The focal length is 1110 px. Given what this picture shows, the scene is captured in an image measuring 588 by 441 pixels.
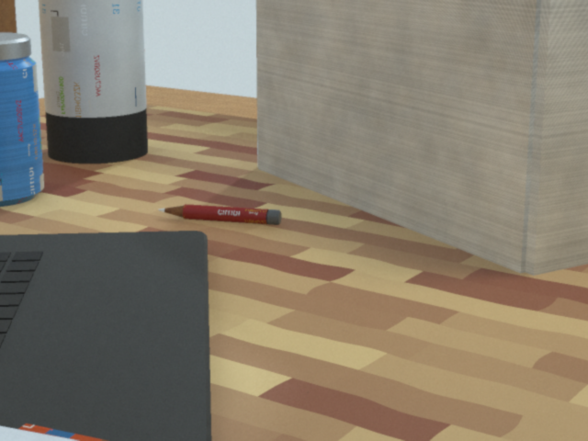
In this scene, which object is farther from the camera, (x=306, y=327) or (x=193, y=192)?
(x=193, y=192)

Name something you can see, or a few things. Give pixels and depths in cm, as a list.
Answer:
- pen (226, 214): 75.8 cm

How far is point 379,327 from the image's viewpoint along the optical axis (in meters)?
0.573

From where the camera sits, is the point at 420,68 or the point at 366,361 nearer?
the point at 366,361

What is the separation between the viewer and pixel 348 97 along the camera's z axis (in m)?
0.787

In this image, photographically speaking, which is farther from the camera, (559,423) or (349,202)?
(349,202)

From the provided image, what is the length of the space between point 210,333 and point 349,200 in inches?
10.41

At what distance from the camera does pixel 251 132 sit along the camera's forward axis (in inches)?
41.96

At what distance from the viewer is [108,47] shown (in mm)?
915

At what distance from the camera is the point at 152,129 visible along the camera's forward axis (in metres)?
1.085

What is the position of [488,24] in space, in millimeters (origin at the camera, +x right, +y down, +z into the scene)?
(113, -115, 651)

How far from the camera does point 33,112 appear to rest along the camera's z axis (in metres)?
0.804

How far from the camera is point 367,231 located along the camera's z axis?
743 millimetres

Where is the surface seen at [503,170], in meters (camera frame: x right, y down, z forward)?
(0.124, -0.030, 0.657)

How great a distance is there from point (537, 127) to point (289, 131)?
27.2cm

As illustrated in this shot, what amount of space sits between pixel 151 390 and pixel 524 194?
10.88 inches

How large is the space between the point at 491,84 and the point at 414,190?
0.351 feet

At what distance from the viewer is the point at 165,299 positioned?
22.72 inches
